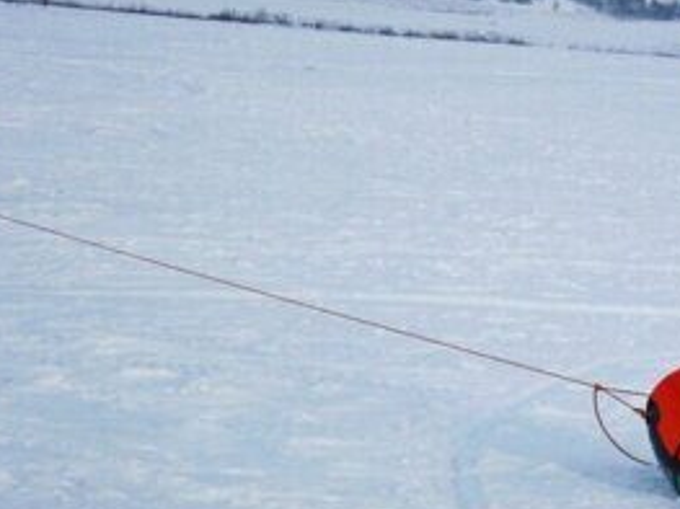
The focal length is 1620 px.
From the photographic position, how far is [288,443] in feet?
21.4

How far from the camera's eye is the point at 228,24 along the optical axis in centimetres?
4788

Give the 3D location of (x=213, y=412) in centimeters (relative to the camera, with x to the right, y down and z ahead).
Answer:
(-53, 67, 695)

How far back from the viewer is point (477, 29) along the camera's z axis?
67.6m

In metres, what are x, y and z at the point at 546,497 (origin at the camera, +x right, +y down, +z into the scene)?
(0.77, 0.91, 5.98)

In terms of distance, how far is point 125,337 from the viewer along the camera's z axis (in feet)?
27.4

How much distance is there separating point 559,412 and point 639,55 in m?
46.8

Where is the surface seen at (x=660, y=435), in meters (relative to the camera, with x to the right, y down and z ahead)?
(1.19, 0.68, 5.94)

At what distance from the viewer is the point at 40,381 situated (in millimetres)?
7323

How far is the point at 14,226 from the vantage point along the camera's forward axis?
456 inches

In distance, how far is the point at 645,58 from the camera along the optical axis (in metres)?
50.8

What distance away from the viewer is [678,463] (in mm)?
5810

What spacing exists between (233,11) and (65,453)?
2196 inches

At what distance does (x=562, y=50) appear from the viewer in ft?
169
